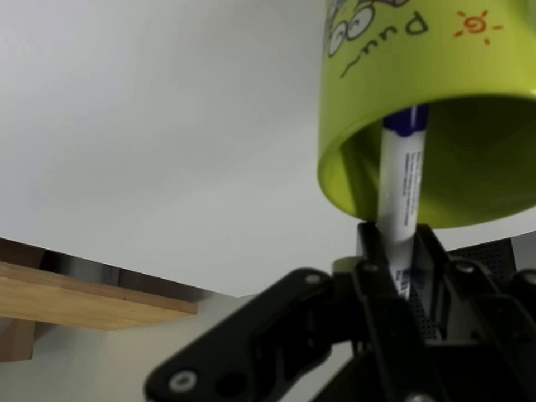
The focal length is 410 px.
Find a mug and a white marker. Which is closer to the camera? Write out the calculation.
Mug: pixel (443, 67), depth ≈ 10.5 cm
White marker: pixel (402, 178), depth ≈ 14.3 cm
Depths: 10.5 < 14.3
Closer: mug
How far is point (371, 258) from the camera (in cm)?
13.7
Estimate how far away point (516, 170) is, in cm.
16.0
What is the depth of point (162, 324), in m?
1.248
